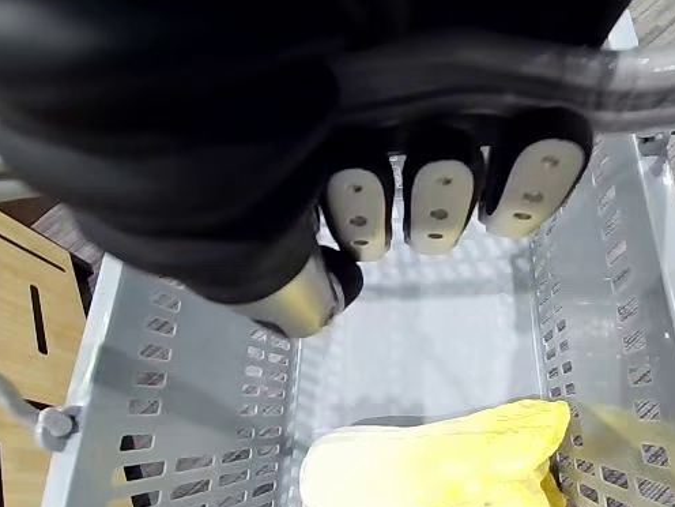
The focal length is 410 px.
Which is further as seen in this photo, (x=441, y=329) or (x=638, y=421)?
(x=441, y=329)

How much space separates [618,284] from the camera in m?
0.16

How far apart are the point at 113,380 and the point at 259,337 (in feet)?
0.42

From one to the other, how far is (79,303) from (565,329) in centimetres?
110.4

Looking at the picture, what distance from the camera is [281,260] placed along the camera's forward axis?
73 millimetres

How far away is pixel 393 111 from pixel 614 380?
0.16m

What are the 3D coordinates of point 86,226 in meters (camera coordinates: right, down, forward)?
(-0.038, -0.004, 0.064)

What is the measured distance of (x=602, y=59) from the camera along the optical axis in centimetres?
6.4

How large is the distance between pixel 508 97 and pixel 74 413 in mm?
184

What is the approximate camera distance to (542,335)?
0.29m

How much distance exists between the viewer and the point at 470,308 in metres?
0.33

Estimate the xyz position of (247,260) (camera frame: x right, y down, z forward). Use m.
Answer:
(-0.015, 0.001, 0.069)

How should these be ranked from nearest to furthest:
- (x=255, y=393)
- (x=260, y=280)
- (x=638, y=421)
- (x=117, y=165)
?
1. (x=117, y=165)
2. (x=260, y=280)
3. (x=638, y=421)
4. (x=255, y=393)

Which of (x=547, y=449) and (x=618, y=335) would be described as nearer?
(x=618, y=335)

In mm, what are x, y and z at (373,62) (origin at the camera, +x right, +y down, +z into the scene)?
(6, -29, 64)

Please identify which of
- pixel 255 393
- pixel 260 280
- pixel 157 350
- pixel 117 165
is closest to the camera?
pixel 117 165

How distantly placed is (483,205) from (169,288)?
17.8 centimetres

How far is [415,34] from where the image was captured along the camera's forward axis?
6.2 cm

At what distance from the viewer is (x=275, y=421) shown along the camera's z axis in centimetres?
31.2

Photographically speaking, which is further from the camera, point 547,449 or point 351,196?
point 547,449

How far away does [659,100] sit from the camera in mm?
66

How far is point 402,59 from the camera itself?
0.209 ft

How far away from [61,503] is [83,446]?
0.77 inches
